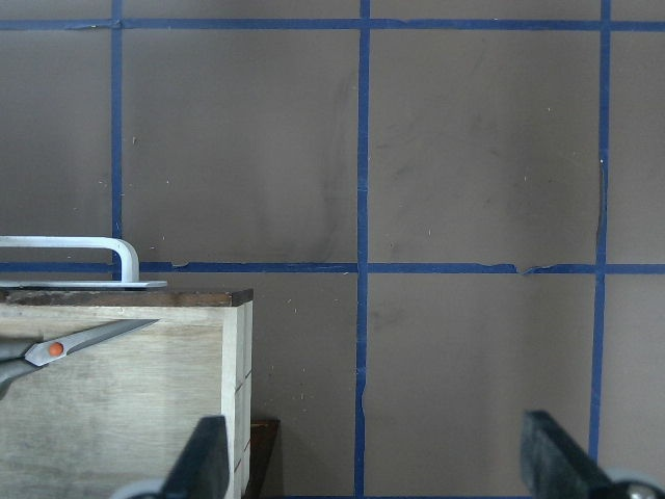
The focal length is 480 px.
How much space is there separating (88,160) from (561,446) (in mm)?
482

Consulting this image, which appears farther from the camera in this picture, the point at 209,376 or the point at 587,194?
the point at 587,194

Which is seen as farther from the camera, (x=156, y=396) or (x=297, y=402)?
(x=297, y=402)

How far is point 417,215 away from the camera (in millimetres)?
478

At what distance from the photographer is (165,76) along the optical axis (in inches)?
18.51

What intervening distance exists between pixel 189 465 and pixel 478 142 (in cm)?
42.9

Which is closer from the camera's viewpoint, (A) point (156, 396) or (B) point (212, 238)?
(A) point (156, 396)

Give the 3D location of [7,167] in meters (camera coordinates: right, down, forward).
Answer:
(-0.322, -0.082, 0.474)

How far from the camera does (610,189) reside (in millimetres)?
477

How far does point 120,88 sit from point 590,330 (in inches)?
20.62

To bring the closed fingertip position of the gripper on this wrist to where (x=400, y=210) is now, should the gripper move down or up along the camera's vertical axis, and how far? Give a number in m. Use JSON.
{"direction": "up", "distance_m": 0.098}

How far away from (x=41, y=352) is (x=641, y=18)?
61.0cm

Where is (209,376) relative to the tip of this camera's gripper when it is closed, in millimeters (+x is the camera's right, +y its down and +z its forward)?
(-105, 36, 201)

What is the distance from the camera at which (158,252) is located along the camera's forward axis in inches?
18.86

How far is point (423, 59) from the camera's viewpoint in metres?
0.47

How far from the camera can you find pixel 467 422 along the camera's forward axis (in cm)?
48.8

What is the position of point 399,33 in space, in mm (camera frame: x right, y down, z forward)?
(64, -211, 469)

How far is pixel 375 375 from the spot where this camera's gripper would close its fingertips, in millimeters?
333

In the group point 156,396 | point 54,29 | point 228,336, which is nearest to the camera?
point 228,336

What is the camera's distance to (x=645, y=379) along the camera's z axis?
48.6 cm

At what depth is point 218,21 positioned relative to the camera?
1.534 ft

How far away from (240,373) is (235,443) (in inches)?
1.75

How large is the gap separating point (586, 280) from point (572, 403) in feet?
0.41

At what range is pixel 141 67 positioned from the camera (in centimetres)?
46.9

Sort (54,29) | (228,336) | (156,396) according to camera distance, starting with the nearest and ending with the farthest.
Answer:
(228,336)
(156,396)
(54,29)

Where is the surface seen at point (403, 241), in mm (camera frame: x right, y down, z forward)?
(69, -9, 479)

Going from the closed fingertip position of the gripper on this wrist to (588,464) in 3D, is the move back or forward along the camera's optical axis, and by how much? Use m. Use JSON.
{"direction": "back", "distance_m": 0.047}
